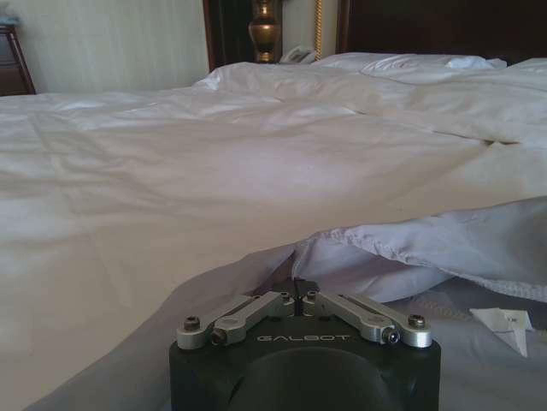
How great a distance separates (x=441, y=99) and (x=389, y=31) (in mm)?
1337

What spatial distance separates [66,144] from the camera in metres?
0.584

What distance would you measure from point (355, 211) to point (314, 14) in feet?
7.273

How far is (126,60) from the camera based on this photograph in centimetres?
296.6

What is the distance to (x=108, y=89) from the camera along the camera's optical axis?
2955 mm

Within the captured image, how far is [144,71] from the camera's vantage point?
3085mm

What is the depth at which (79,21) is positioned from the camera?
2.671 meters

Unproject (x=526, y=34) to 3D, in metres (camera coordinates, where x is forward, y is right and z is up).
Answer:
(1.320, 0.990, 0.691)

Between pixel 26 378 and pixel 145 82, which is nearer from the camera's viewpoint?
pixel 26 378

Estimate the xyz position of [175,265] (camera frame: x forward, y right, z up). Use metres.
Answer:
(0.280, -0.083, -0.046)

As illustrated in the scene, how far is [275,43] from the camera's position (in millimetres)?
2286

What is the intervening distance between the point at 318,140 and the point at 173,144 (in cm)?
24.3

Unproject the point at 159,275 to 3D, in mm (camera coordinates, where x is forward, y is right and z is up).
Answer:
(268, -92, -52)

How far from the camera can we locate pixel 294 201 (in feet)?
1.289

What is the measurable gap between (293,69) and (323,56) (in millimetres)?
1118

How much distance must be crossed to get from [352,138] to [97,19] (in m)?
3.042

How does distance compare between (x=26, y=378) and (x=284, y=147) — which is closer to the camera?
(x=26, y=378)

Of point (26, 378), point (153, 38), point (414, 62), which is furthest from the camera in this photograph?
point (153, 38)

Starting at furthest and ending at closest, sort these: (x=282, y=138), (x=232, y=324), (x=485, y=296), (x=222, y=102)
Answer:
(x=222, y=102) > (x=282, y=138) > (x=485, y=296) > (x=232, y=324)

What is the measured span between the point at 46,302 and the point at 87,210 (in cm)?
12.9

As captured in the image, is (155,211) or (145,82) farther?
(145,82)

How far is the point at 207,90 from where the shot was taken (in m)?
1.354

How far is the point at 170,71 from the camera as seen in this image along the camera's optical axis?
126.99 inches
